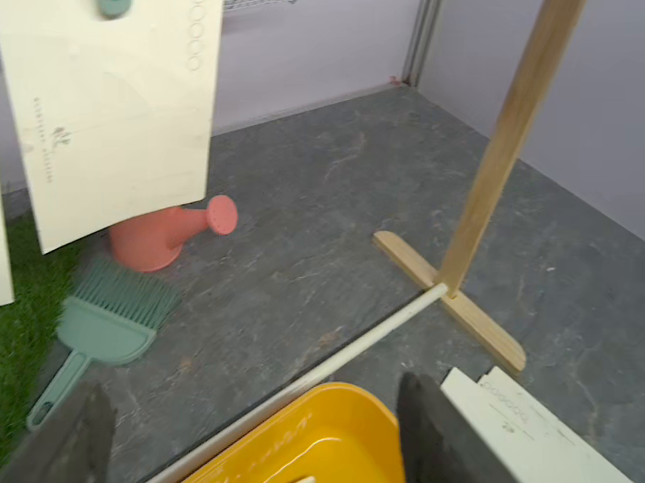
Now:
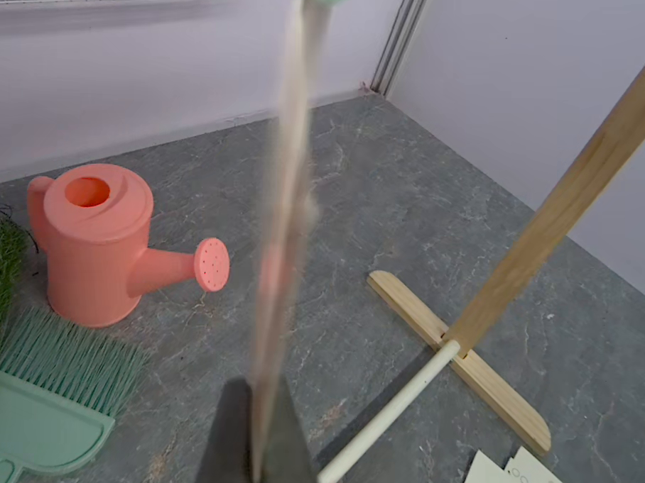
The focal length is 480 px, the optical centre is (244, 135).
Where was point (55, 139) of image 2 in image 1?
hidden
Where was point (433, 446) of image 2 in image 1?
[415, 363]
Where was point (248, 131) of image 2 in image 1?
[278, 124]
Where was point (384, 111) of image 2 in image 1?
[410, 101]
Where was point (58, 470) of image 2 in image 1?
[115, 361]
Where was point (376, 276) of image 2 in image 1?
[380, 235]
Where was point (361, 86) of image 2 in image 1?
[392, 80]
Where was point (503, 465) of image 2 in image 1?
[477, 380]
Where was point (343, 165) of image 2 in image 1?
[363, 148]
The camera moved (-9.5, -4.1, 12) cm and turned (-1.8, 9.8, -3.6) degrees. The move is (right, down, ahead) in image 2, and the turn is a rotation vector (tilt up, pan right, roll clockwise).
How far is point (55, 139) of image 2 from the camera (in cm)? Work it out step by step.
Match in image 1: hidden, so can't triangulate
Depth: about 64.0 cm
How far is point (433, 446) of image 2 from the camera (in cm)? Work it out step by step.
Match in image 1: (415, 363)
Lens distortion: small, but non-square pixels can throw off triangulation
Depth: about 44.4 cm
